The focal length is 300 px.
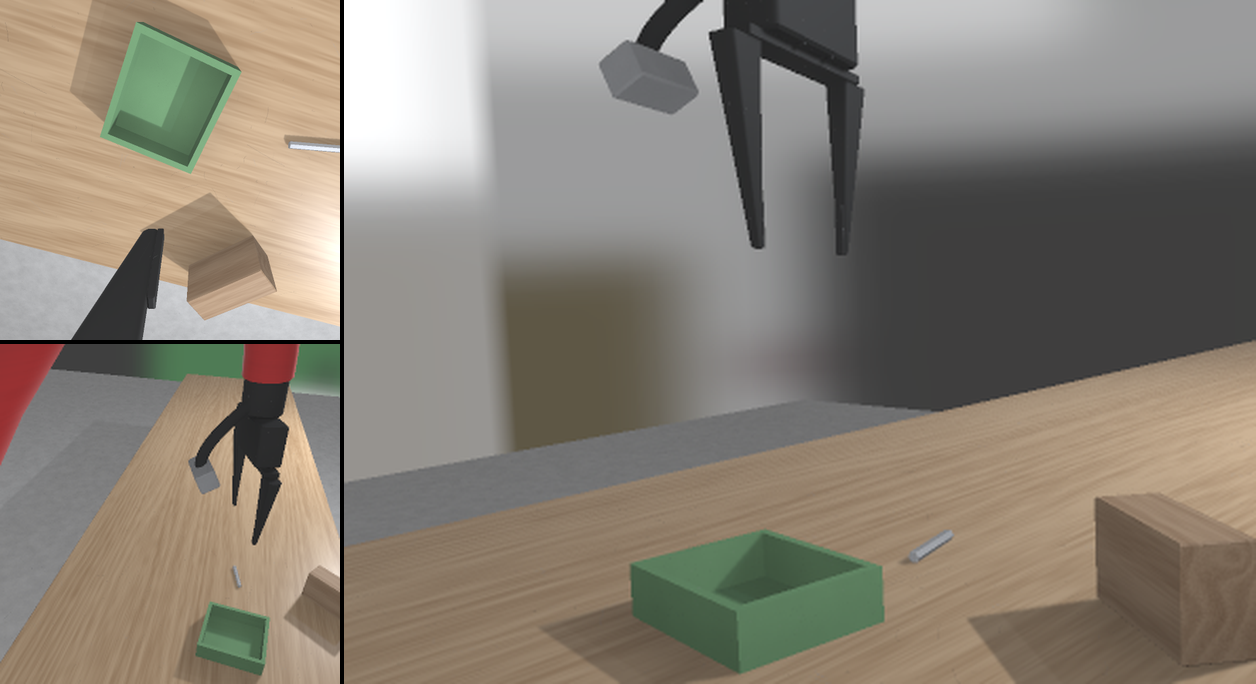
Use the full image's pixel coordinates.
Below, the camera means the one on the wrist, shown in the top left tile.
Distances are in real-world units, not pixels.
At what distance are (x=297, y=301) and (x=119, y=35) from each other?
1.230 ft

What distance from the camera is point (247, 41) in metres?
0.252

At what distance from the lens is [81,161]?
320 mm

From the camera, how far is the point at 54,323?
64.30 inches

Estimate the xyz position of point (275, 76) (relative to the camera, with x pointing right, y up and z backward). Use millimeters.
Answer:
(95, 84, -261)

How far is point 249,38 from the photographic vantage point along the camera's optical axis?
250mm

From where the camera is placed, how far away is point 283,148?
290mm

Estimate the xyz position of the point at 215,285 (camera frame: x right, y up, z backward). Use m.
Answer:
(0.049, -0.122, -0.314)

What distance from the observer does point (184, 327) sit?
1.557 m

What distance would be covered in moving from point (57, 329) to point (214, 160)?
5.690ft

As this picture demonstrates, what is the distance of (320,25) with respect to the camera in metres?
0.240

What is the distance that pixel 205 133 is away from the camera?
26.2 cm

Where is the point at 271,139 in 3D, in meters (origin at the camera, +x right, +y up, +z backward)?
(0.100, 0.030, -0.288)

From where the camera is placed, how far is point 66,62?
276 mm

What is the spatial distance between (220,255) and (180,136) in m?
0.151
